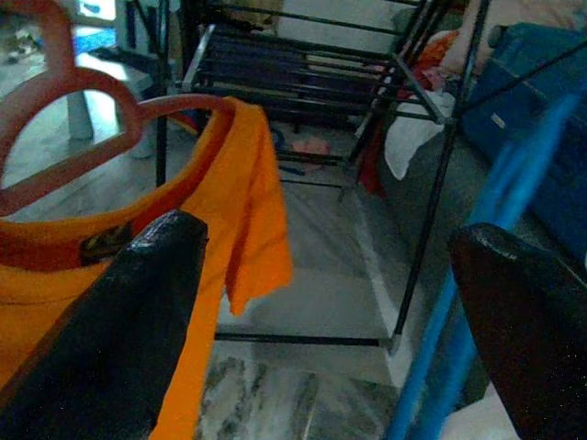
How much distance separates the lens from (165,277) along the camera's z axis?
73 mm

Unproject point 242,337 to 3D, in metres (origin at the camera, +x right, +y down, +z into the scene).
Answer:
(-0.111, 0.254, 0.806)

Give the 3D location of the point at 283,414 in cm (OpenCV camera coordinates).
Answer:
(-2.0, 38.1, 72.7)

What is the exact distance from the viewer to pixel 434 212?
29.85 inches

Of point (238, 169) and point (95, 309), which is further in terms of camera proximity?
point (238, 169)

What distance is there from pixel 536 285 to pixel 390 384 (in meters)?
0.830

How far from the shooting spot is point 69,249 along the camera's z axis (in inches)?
7.27

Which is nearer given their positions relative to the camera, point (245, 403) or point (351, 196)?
point (245, 403)

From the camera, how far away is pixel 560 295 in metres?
0.065

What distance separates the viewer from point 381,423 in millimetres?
746

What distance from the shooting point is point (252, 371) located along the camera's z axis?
30.61 inches

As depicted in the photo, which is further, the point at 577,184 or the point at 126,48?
the point at 126,48

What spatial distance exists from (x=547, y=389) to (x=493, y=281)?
22 millimetres

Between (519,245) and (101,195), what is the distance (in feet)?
3.786

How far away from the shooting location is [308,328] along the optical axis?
867mm

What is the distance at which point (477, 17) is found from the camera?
0.641 metres

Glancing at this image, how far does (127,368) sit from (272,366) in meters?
0.785
